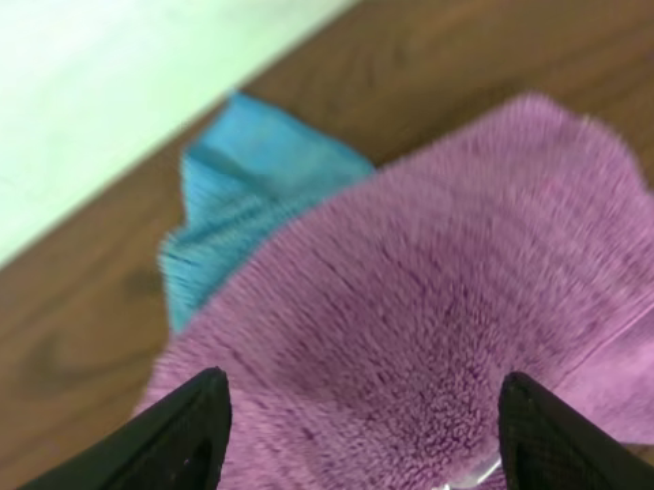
How far do you reckon the surface at [247, 134] is from the surface at [333, 271]? Tell me briefly.
Around 14.7cm.
Quick one: the surface at [247, 134] or the surface at [188, 286], which is farther out from the camera? Answer in a sentence.
The surface at [247, 134] sits farther back.
What's the depth of the surface at [496, 285] in this frame? Tell me briefly.
Depth: 13.5cm.
What's farther from the viewpoint: the surface at [199, 218] or the surface at [294, 245]? Answer in a sentence.
I'd go with the surface at [199, 218].
